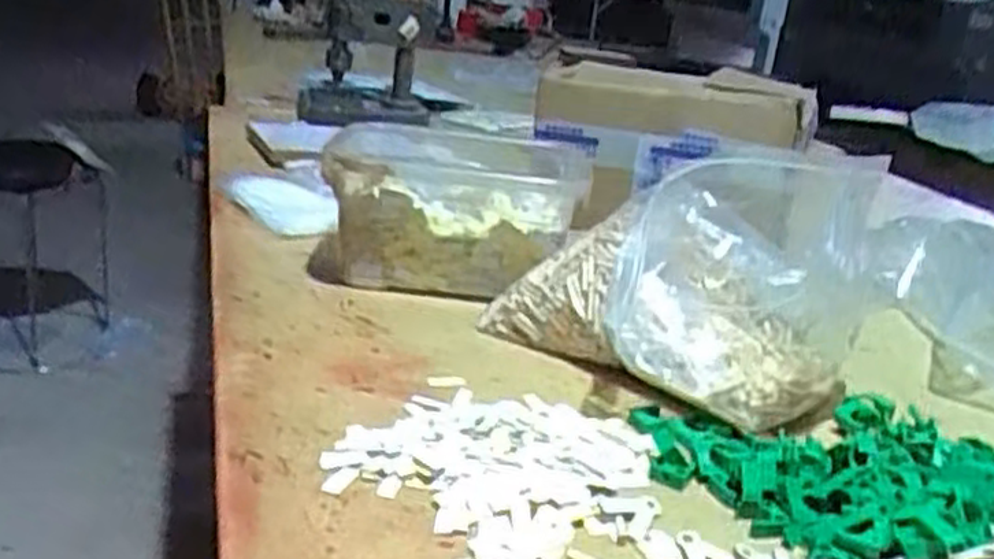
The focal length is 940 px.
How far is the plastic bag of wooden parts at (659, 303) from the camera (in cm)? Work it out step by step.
Edges: (487, 305), (871, 303)
True span ≈ 31.1 cm
Apparent span = √((871 - 487)² + (305 - 303)²) = 384 px
Distance = focal length · true span / apparent span = 940 · 31.1 / 384 = 76.1 cm
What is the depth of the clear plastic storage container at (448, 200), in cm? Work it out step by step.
Edges: (320, 162), (587, 194)
True span ≈ 25.6 cm
Apparent span = √((587 - 320)² + (194 - 162)²) = 269 px
Distance = focal length · true span / apparent span = 940 · 25.6 / 269 = 89.5 cm
